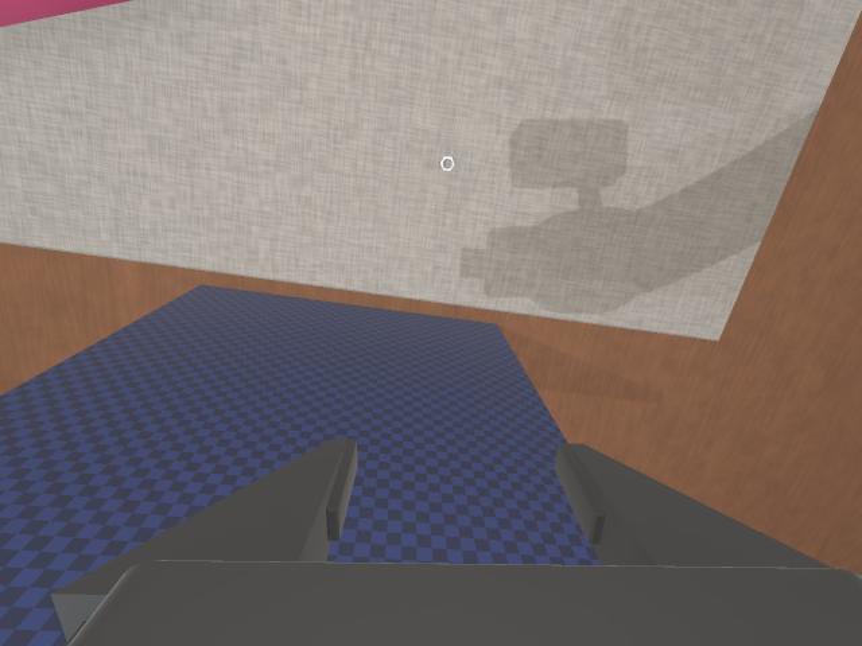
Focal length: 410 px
- the point at <517, 541> separation from fingertips: 424mm
- the point at <683, 187> separation from fingertips: 327mm
- the point at <636, 193> separation from fingertips: 303mm
